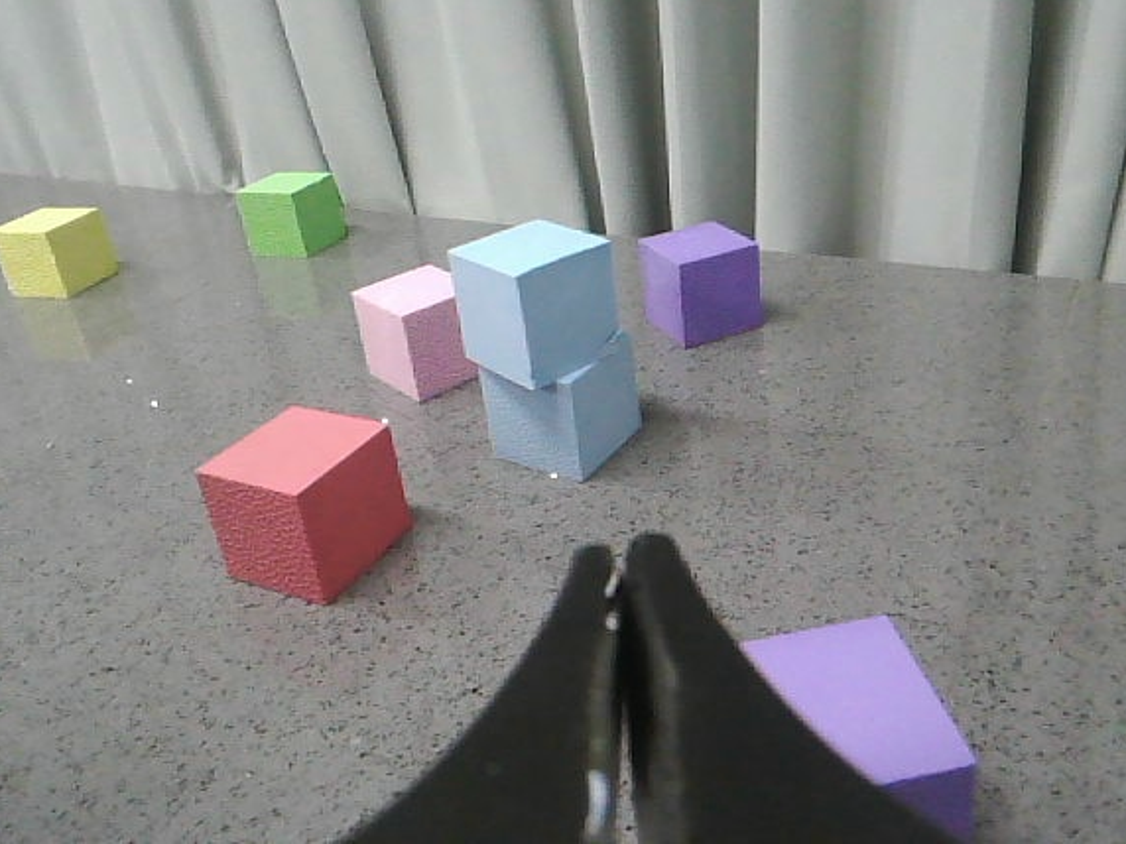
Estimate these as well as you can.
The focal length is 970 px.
### For a 4 inches opening, is the purple cube located at [703, 268] narrow enough?
yep

### Which of these is closer to the viewer: the green cube located at [292, 209] or the blue block located at [536, 301]?
the blue block

### Determine whether the blue block located at [536, 301] is wider than 7 inches.
nope

### Could you tell me the width of the green cube located at [292, 209]? Report lengths in inches.
3.4 inches

